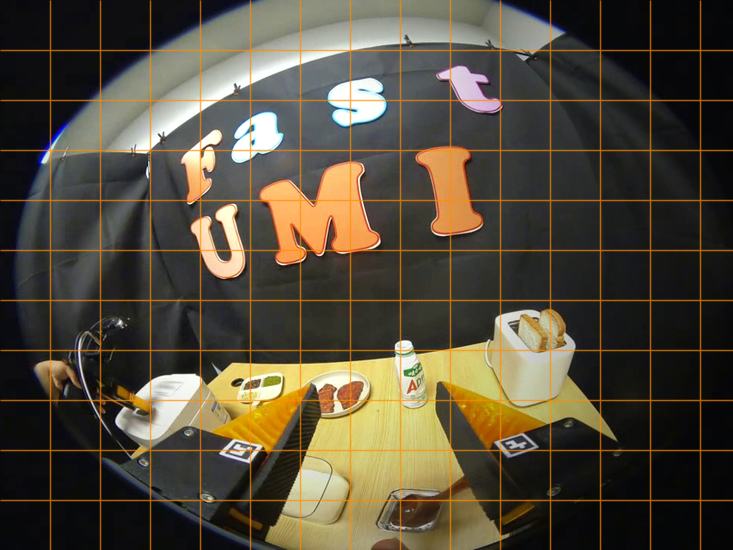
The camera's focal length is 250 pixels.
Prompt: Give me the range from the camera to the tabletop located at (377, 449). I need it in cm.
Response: Approximately 35.2 centimetres.

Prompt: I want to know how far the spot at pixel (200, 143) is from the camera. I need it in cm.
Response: Approximately 68.5 centimetres.

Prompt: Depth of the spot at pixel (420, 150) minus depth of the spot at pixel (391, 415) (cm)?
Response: Approximately 13.2 centimetres.

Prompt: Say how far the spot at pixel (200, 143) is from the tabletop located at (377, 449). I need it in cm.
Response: Approximately 126.2 centimetres.

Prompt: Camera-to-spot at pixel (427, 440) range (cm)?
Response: Approximately 34.8 centimetres.

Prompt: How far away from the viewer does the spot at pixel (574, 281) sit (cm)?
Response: Approximately 58.7 centimetres.

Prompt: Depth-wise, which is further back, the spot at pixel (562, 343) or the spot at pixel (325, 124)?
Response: The spot at pixel (325, 124).

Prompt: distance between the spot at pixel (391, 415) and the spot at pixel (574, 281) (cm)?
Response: Approximately 72.6 centimetres.

